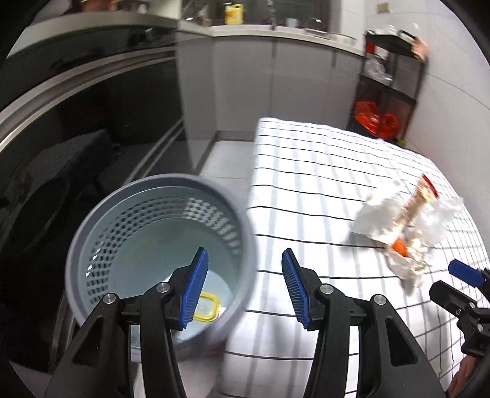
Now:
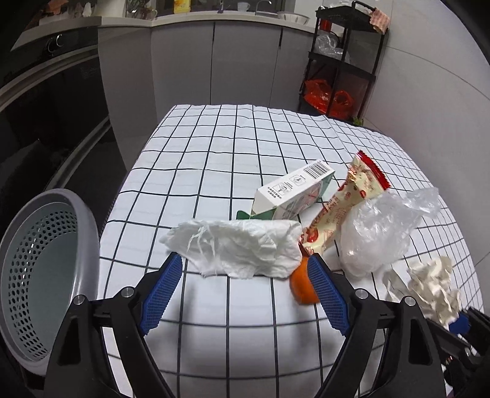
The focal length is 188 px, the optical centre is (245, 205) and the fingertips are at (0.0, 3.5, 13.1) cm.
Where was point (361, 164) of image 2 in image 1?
[423, 182]
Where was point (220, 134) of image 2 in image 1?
[315, 149]
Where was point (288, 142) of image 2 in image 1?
[365, 161]
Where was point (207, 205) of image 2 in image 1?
[329, 202]
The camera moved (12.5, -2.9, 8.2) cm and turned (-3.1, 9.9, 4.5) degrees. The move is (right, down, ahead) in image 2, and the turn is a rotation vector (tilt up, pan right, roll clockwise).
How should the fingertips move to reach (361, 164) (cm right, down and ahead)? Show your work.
Match in image 1: (423, 182)
Lens distortion: too large to triangulate
Estimated depth: about 14.5 cm
Right of the camera: about 10.5 cm
Down from the camera: about -3.7 cm
Offset = (right, down, depth) - fingertips = (10.5, -3.7, 14.5) - (0.0, 3.5, 13.1) = (10.5, -7.2, 1.4) cm
If I closed now, would that point be between the fingertips? no
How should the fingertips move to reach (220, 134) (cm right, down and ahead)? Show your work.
Match in image 1: (315, 149)
Lens distortion: too large to triangulate
Estimated depth: about 32.0 cm
Right of the camera: about -4.5 cm
Down from the camera: about -12.7 cm
Offset = (right, down, depth) - fingertips = (-4.5, -12.7, 32.0) - (0.0, 3.5, 13.1) = (-4.5, -16.2, 18.9) cm
If I closed now, would that point be between the fingertips? no
